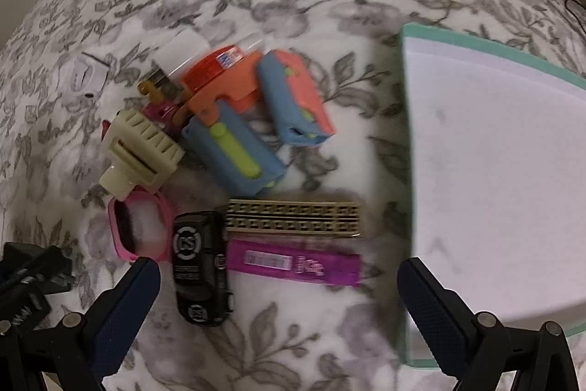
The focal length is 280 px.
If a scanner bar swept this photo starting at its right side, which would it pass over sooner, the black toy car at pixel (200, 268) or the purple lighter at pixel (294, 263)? the purple lighter
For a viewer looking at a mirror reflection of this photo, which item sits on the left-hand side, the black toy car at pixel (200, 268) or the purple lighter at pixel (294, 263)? the purple lighter
